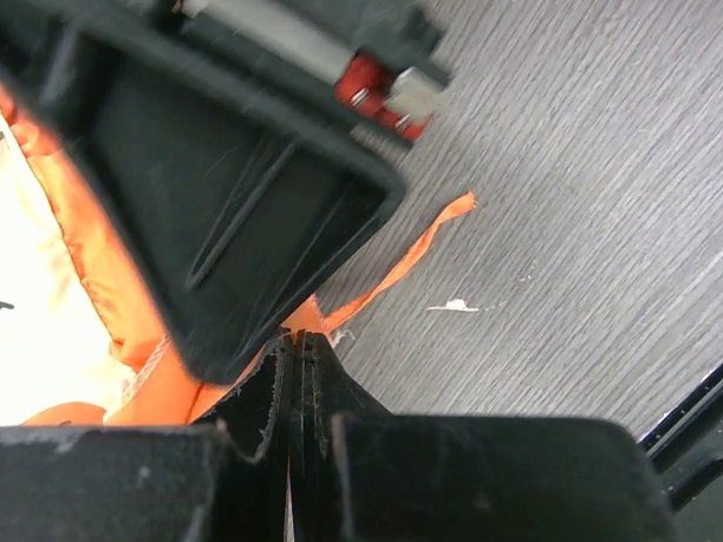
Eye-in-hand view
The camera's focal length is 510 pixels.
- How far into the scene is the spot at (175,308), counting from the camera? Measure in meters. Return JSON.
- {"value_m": 0.113}
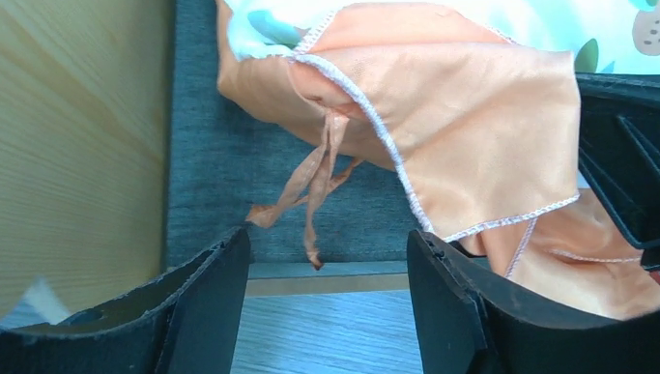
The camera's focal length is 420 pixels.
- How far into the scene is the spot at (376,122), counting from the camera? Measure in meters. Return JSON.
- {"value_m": 0.141}
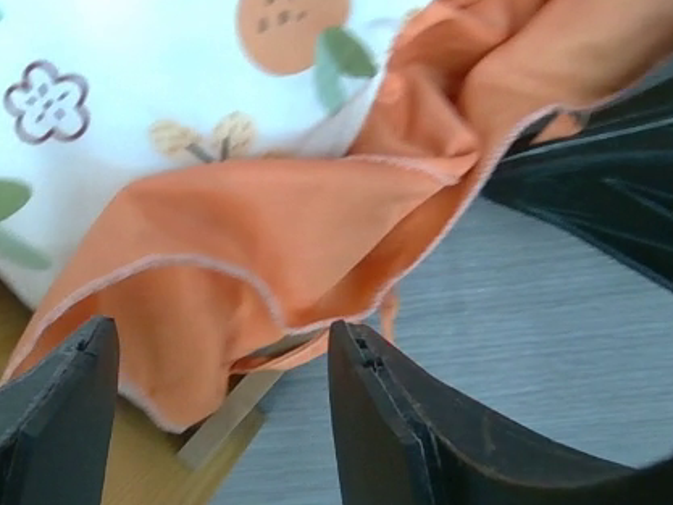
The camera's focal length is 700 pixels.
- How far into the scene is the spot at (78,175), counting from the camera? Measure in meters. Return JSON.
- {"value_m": 0.191}
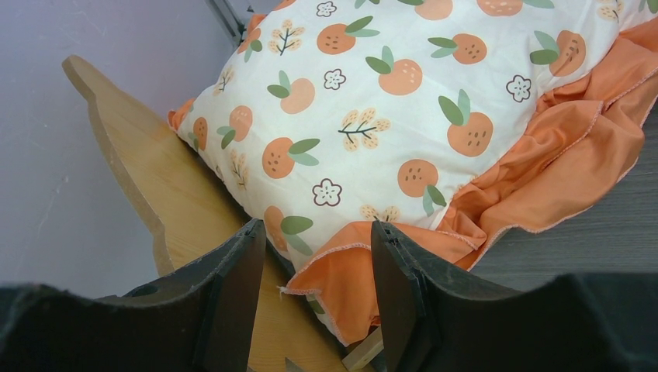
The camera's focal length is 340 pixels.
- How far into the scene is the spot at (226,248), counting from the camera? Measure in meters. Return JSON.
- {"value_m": 0.109}
